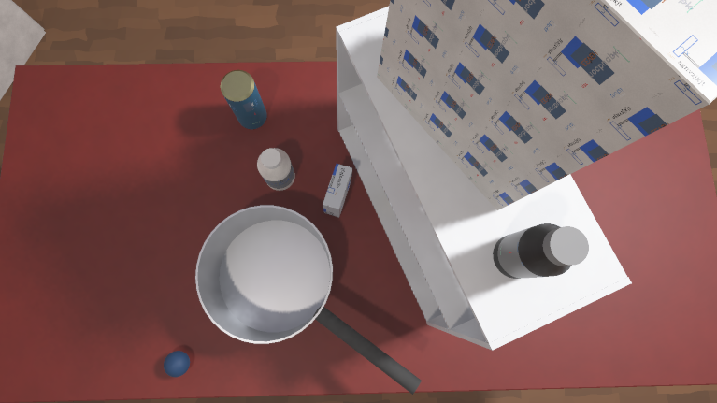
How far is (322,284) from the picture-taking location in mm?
775

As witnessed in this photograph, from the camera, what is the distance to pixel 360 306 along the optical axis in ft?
2.543

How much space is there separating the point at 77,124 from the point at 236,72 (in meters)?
0.347

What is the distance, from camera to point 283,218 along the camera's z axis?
768mm

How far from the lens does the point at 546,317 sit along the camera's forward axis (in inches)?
18.03

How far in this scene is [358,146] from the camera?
0.821 metres

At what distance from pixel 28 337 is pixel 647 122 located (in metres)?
0.897

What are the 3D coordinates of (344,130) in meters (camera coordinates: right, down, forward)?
(-0.026, -0.129, 0.826)

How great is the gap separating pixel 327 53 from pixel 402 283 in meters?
1.112

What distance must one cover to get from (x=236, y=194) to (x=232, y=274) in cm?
14.0

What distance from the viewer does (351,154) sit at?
2.683 feet

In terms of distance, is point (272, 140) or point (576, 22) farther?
point (272, 140)

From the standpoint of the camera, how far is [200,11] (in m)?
1.660

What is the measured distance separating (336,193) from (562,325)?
442 mm

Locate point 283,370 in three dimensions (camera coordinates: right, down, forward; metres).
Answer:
(-0.123, 0.277, 0.750)

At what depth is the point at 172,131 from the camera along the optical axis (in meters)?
0.820

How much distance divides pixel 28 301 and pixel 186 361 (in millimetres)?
295

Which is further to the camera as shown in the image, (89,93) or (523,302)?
(89,93)

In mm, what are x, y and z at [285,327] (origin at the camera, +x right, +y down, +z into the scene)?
(-121, 209, 759)

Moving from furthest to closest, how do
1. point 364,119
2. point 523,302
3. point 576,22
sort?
point 364,119
point 523,302
point 576,22

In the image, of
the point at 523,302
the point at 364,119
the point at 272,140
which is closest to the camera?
the point at 523,302

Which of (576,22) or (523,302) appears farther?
(523,302)

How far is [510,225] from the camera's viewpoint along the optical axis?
47.4 cm
